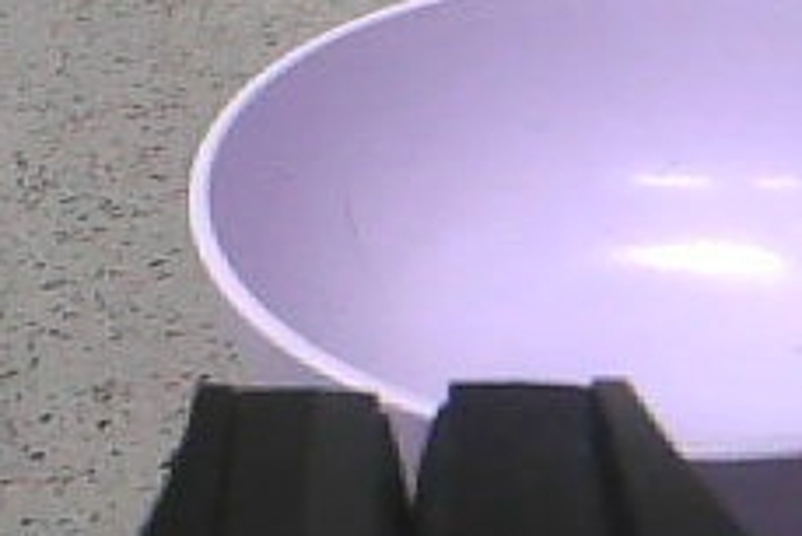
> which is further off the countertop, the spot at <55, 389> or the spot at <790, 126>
the spot at <790, 126>
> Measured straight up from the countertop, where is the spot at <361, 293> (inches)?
1.0 inches
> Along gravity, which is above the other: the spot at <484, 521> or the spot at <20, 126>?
the spot at <484, 521>
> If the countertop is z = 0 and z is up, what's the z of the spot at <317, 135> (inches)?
1.9 inches
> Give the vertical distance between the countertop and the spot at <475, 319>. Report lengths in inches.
0.6 inches
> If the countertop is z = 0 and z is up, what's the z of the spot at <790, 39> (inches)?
2.0 inches
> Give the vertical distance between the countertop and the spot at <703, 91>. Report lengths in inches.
1.6 inches
